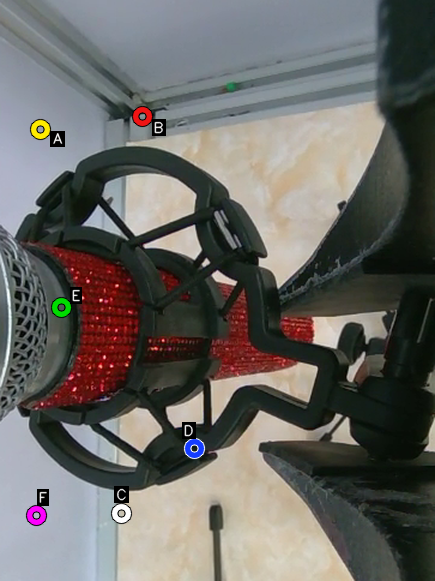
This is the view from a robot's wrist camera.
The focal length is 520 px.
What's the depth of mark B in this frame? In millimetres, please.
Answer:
I'd say 550 mm.
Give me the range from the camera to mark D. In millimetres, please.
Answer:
The depth is 130 mm.
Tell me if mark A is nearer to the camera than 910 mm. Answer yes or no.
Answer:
Yes
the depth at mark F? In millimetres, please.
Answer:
Around 437 mm.
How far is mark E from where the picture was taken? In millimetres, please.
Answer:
Depth: 103 mm.
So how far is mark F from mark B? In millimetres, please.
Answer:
Best guess: 399 mm.
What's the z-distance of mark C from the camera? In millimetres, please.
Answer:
484 mm.
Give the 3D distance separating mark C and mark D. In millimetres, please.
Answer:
Somewhere around 405 mm.
